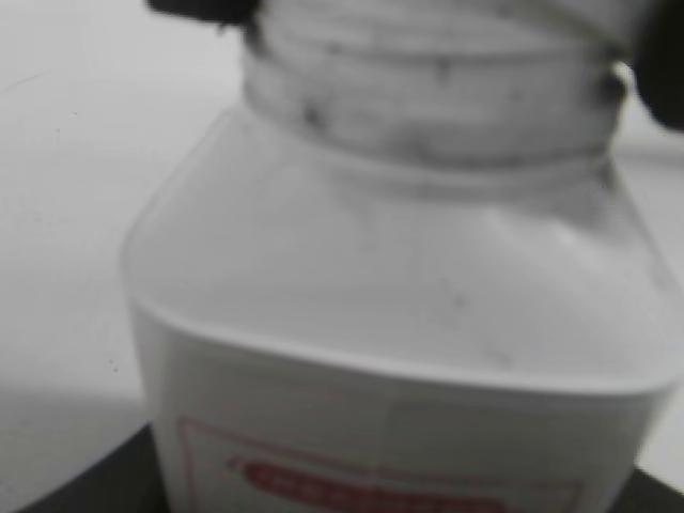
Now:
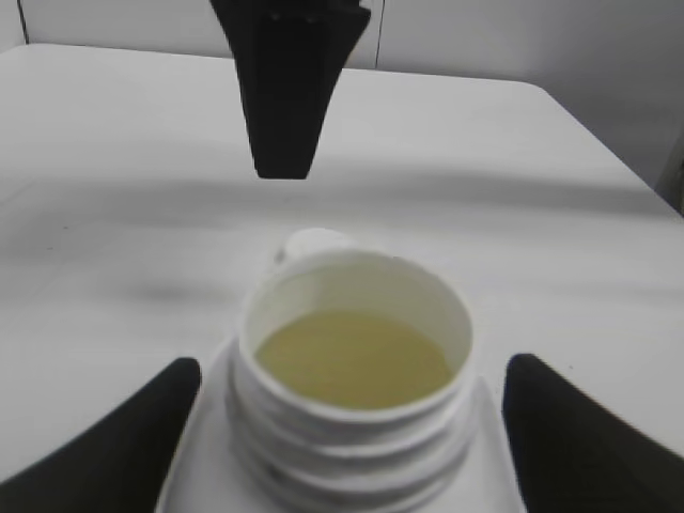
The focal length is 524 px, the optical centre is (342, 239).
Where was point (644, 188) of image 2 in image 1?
out of view
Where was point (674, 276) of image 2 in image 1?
out of view
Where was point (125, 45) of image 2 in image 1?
out of view
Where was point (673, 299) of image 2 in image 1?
out of view
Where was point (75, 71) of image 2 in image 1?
out of view
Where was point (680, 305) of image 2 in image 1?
out of view
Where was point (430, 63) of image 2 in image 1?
out of view
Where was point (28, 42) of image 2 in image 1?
out of view
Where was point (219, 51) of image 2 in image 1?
out of view
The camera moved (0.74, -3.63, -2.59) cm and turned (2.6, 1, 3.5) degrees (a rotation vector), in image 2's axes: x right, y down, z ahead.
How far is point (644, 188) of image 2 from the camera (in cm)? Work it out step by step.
In image 1: out of view, so can't triangulate
Estimated depth ≈ 40.1 cm
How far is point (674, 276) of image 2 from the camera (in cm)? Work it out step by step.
In image 1: out of view, so can't triangulate
Estimated depth ≈ 30.6 cm
